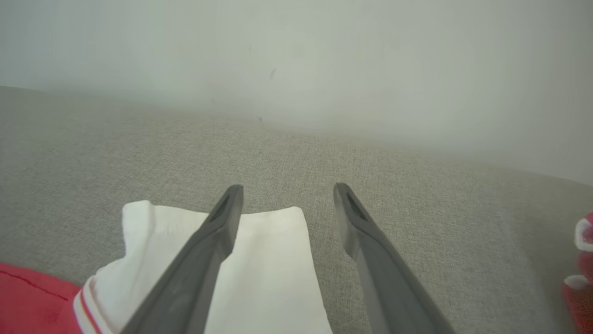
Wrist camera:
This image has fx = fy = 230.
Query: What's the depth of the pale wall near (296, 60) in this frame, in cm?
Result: 33.8 centimetres
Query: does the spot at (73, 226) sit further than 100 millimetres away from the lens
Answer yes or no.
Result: yes
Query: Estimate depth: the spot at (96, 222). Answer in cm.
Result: 16.5 centimetres
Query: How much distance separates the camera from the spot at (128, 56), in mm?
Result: 394 millimetres
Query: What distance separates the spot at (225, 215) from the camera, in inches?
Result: 3.5 inches
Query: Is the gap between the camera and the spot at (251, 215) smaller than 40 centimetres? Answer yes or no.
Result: yes
